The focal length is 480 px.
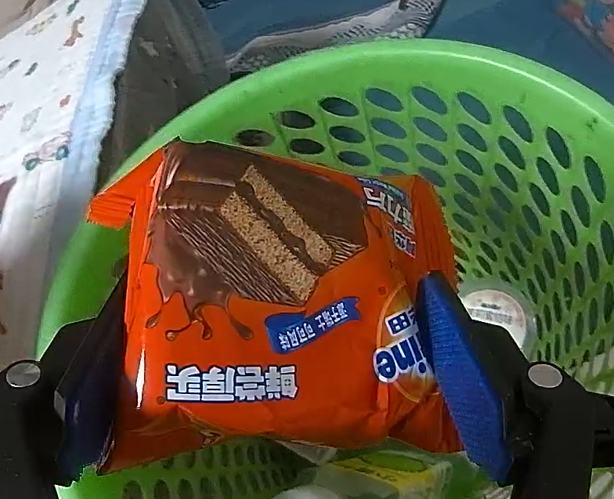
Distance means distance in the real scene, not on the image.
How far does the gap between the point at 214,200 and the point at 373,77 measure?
5.61 inches

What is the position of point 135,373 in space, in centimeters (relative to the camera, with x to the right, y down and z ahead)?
(-3.3, 2.5, 8.8)

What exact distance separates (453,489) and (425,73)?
27.7 centimetres

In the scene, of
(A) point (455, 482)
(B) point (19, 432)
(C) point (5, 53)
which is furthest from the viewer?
(C) point (5, 53)

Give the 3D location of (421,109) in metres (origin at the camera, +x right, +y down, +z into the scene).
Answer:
(0.058, -0.069, 0.230)

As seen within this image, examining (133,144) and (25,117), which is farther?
(25,117)

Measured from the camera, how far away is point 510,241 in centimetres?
27.5

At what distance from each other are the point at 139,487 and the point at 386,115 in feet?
0.70

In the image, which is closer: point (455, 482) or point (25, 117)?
point (455, 482)

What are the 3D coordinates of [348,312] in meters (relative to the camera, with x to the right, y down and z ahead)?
(0.009, 0.014, 0.102)

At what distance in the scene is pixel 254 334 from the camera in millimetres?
94

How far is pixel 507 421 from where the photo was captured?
0.07 meters

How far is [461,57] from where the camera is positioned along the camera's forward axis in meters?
0.20

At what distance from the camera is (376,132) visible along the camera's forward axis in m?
0.25

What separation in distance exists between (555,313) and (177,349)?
0.804 feet

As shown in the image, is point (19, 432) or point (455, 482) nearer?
point (19, 432)

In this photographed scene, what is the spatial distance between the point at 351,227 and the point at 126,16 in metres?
0.35

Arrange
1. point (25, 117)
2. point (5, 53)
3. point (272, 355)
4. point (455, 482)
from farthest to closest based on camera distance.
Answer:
point (5, 53) > point (25, 117) > point (455, 482) > point (272, 355)

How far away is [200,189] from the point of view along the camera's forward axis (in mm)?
110

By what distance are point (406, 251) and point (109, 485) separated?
148 mm

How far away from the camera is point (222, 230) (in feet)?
0.35

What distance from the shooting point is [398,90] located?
0.736ft

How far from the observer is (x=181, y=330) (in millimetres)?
89
